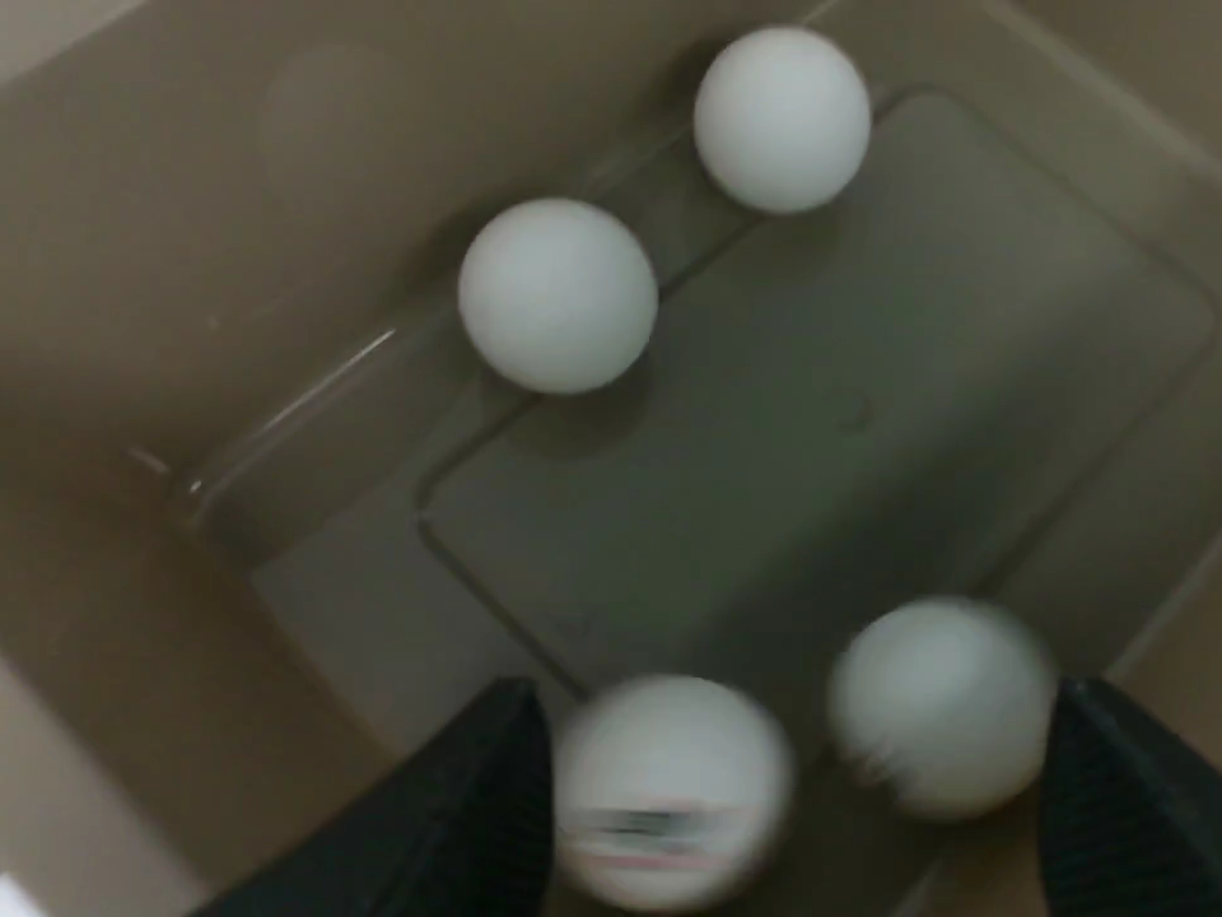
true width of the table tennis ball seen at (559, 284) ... 4.0 cm
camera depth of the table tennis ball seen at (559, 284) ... 22.9 cm
